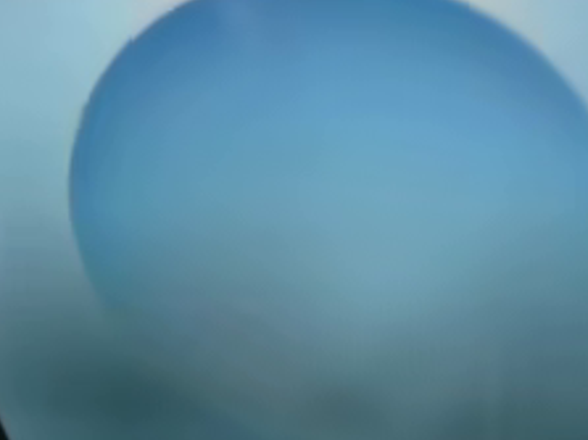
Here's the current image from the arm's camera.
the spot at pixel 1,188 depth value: 7.0 centimeters
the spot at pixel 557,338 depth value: 6.8 centimeters
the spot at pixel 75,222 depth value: 7.0 centimeters
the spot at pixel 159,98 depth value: 6.3 centimeters
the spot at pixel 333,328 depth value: 7.1 centimeters
